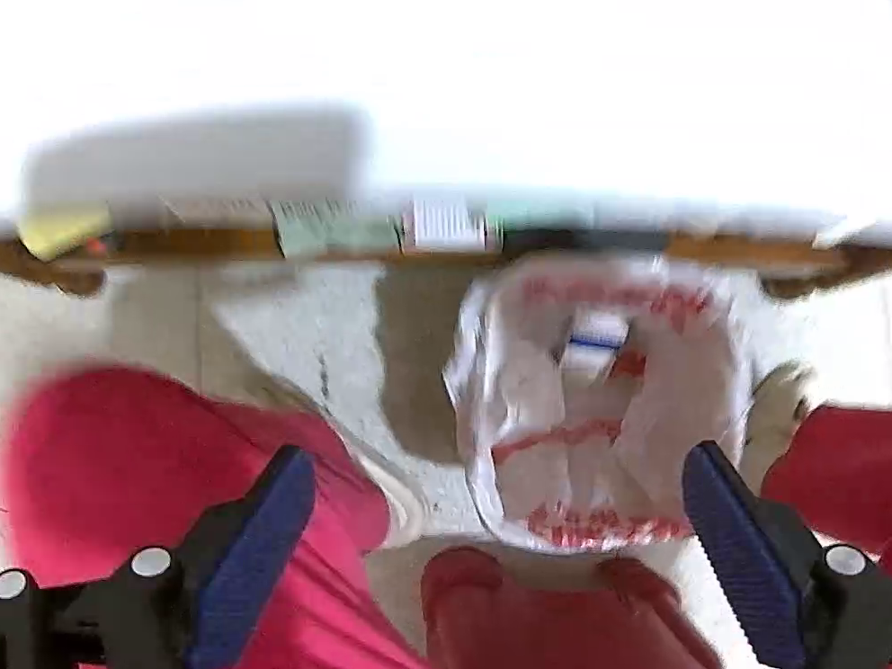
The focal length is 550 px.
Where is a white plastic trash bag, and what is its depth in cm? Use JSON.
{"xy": [574, 458], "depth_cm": 54.7}
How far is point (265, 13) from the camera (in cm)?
12.0
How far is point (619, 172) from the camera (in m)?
0.127
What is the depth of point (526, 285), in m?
0.456
